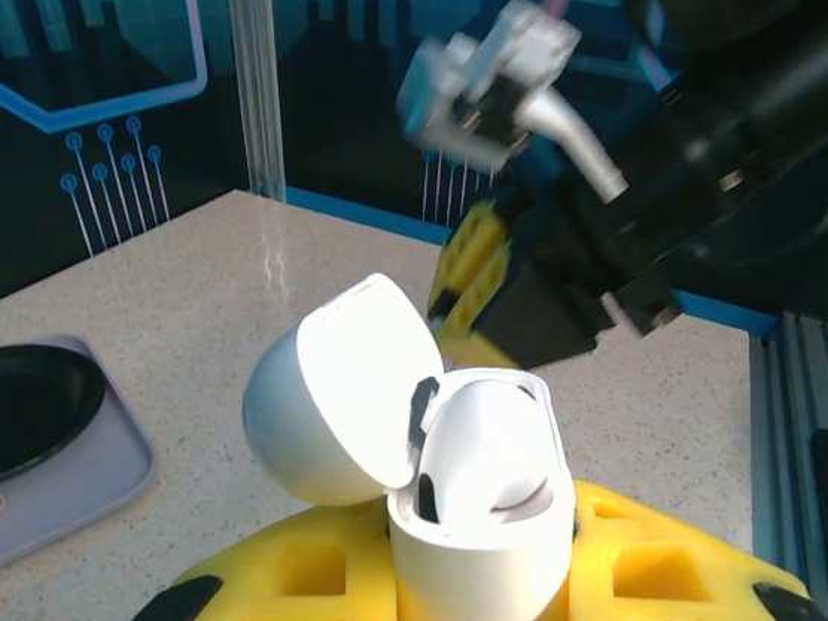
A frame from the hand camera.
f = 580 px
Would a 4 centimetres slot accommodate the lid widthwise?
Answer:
yes
